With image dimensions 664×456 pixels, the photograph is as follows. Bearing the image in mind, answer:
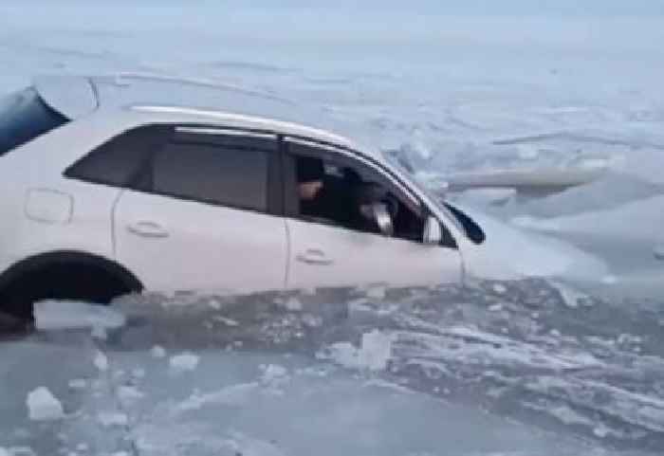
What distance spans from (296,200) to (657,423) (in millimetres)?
2187

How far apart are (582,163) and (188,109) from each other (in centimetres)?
780

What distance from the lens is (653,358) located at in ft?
22.2

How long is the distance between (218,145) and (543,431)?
7.62ft

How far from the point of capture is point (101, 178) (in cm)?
666

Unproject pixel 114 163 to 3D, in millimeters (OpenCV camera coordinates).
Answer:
(-1115, -330, 6691)

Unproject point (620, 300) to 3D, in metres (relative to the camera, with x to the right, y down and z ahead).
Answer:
(1.69, 0.43, 7.63)

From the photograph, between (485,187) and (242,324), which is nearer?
(242,324)

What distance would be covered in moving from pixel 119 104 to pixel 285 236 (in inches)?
44.7

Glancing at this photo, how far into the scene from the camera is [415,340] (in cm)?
676

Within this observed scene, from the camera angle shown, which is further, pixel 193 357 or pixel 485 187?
pixel 485 187

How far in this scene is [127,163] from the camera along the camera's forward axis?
671 cm

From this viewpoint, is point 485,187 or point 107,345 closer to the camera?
point 107,345

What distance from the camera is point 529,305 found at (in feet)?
24.0

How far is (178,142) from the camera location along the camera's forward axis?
681 cm

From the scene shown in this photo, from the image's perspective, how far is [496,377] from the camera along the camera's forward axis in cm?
636

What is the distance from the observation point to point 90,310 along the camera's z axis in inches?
260

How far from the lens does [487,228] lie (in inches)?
299

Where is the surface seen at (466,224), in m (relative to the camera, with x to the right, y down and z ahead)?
(0.77, -0.02, 7.50)

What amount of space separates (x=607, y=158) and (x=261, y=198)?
8.26 metres

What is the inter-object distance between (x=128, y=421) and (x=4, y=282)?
1400 mm
